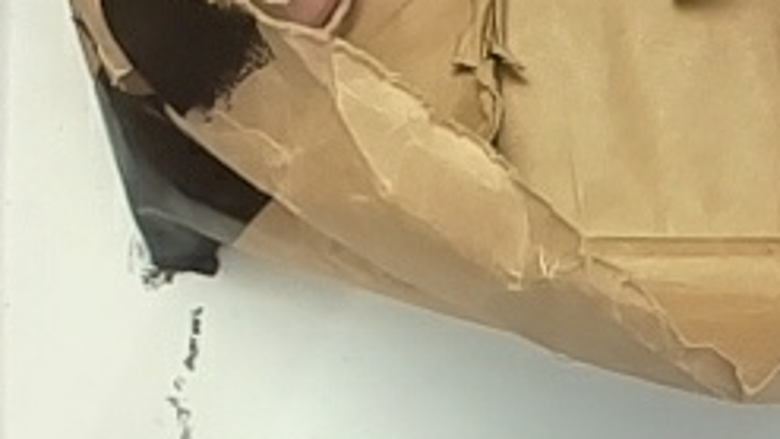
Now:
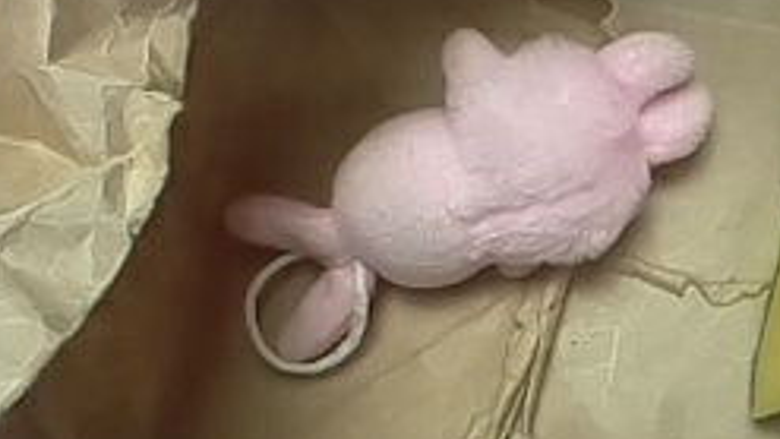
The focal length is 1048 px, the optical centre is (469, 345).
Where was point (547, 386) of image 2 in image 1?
[509, 10]
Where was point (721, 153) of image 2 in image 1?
out of view
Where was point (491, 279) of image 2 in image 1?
out of view
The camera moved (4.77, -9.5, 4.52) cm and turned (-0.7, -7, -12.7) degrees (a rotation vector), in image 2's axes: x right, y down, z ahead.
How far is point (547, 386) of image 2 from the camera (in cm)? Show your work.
Match in image 1: (509, 10)
Lens distortion: small
Corrected for the turn = (509, 10) rotated by (0.7, 7, 12.7) degrees = (714, 22)
Shift in y = 22 − 386 = -364 px
Pixels from centre = 22 − 345 = -323 px
Depth = (focal length × move down − pixels from centre × move ahead) ÷ shift = (1048 × (-9.5) − (-323) × 4.52) ÷ (-364) = (-9956 − (-1459.96)) ÷ (-364) = -8496.04 ÷ (-364) = 23.3 cm
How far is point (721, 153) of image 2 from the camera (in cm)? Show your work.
Match in image 1: out of view, so can't triangulate
Depth ≈ 23.5 cm
